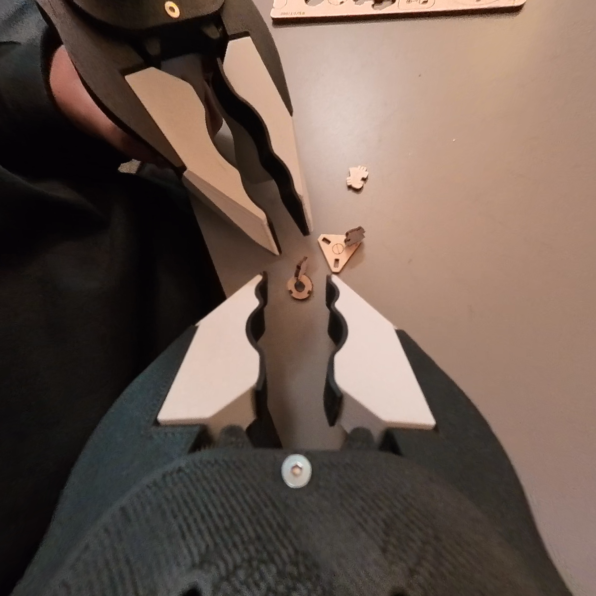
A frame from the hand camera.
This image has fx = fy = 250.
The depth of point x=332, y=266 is 17.1 cm.
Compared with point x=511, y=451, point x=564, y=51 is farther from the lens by 2.4 cm.
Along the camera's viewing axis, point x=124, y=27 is 10.1 cm out.
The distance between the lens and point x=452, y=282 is 15.5 cm.
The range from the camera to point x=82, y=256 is 16.0 cm.
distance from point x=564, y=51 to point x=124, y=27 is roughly 25.3 cm
